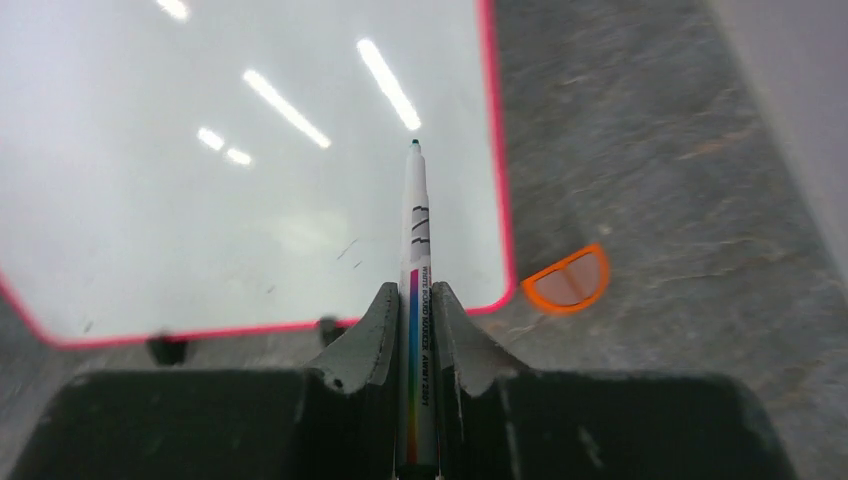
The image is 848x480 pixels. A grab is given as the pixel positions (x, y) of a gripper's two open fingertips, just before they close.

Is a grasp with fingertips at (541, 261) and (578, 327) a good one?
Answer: Yes

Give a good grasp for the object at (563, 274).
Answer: [[547, 258], [588, 322]]

